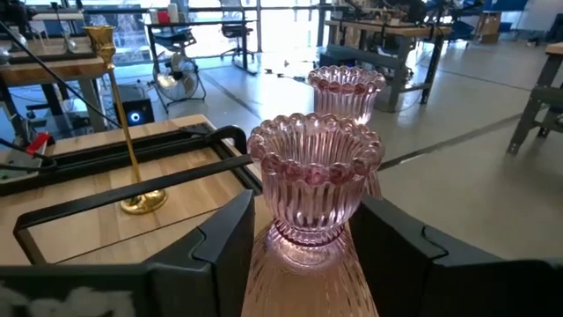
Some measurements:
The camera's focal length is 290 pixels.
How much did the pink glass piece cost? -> The photo doesn't show its price, so I can't tell.
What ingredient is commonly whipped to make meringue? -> Egg whites, usually with sugar.
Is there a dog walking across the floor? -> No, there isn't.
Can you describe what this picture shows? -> A black gripper is at a pink ribbed glass piece with a scalloped rim, with a similar pink one behind it, a gold-colored stand on a wooden surface to the left, and a workspace with tables and a fan in the background.
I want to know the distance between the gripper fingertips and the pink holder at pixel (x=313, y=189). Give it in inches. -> 1 in
